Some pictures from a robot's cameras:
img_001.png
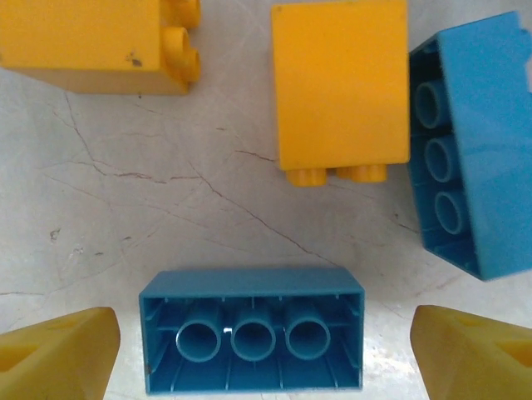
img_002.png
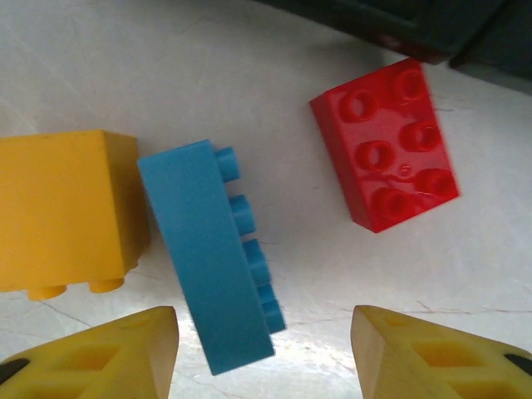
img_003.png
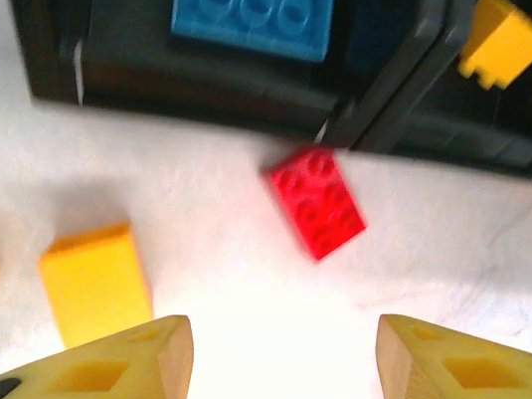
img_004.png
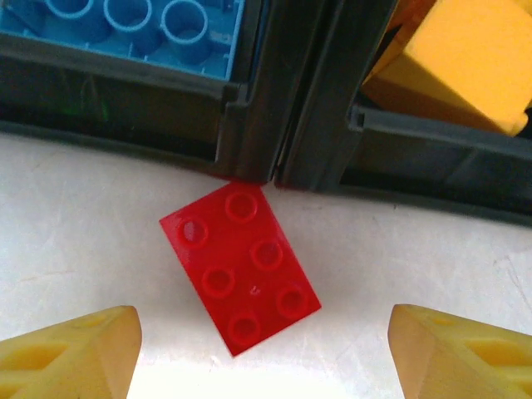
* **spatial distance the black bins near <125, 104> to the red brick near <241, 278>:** 57 mm
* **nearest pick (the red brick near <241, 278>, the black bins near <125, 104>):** the black bins
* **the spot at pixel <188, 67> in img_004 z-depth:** 107 mm
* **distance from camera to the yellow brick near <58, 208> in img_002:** 80 mm
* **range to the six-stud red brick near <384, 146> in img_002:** 99 mm
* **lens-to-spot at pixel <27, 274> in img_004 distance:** 111 mm
